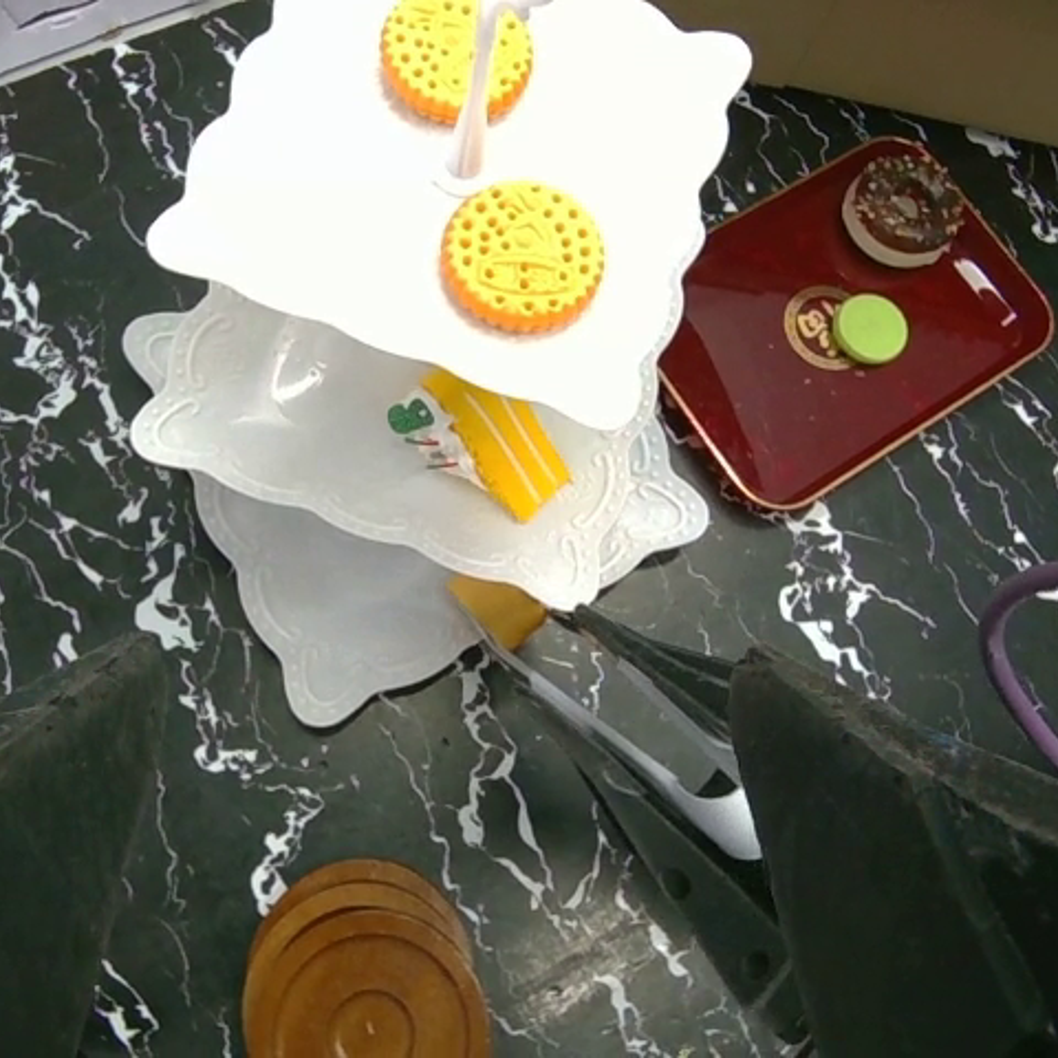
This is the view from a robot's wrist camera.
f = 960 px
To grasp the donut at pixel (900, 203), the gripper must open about 3in.
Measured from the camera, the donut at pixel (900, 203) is 23in away.
